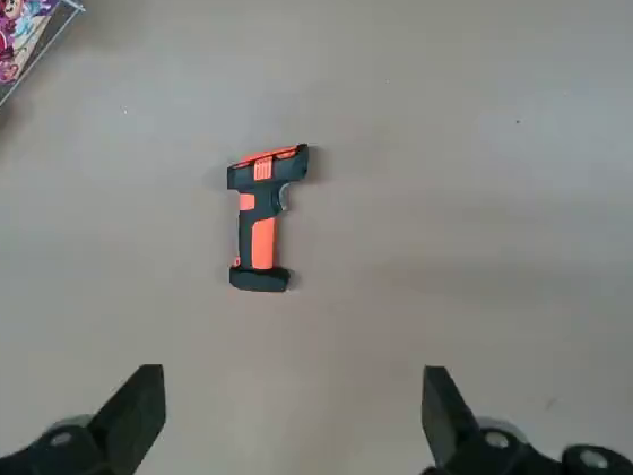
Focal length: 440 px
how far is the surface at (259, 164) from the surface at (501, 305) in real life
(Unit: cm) Around 36.9 cm.
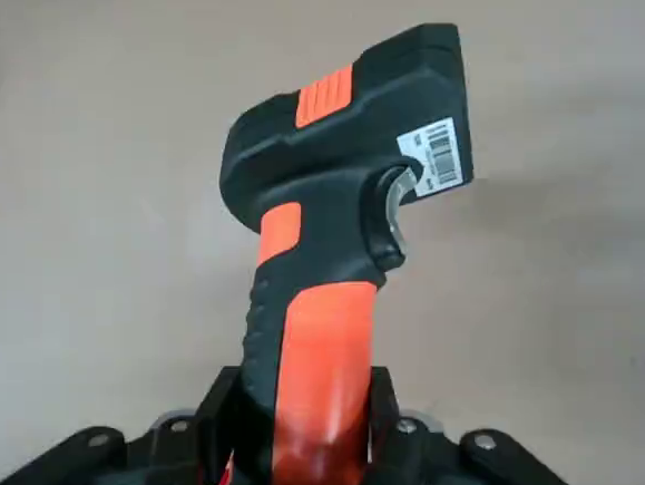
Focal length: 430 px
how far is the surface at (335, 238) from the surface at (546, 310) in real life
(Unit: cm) Around 37.1 cm.
